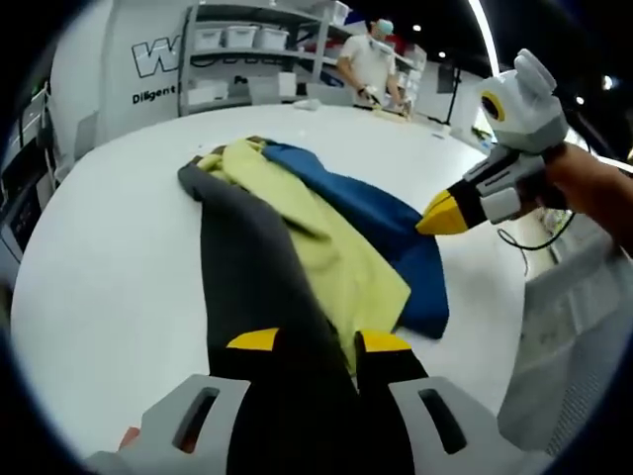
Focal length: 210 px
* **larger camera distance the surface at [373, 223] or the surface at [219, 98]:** the surface at [219, 98]
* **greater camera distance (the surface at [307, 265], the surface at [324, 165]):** the surface at [324, 165]
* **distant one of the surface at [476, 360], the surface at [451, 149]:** the surface at [451, 149]
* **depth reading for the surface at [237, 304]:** 0.126m
